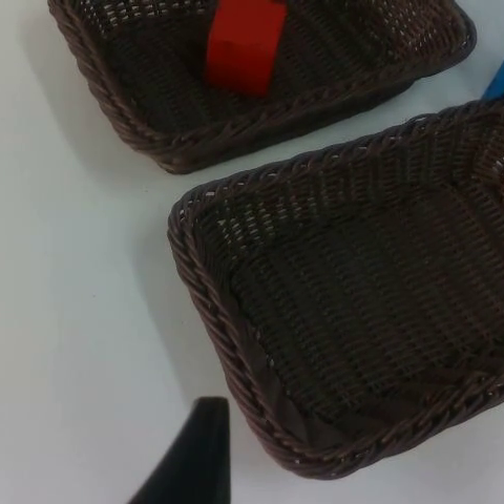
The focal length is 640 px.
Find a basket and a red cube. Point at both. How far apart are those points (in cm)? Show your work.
Basket: pixel (375, 278), depth ≈ 45.0 cm
Red cube: pixel (245, 36), depth ≈ 47.0 cm
Offset in the image plane ≈ 19.8 cm
Depth offset = 47.0 − 45.0 = 2.0 cm
Distance = √(offset in the image plane² + depth offset²) = √(19.8² + 2.0²) = 19.9 cm
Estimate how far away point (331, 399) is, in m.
0.404
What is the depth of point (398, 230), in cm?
47.1
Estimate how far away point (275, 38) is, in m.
0.471
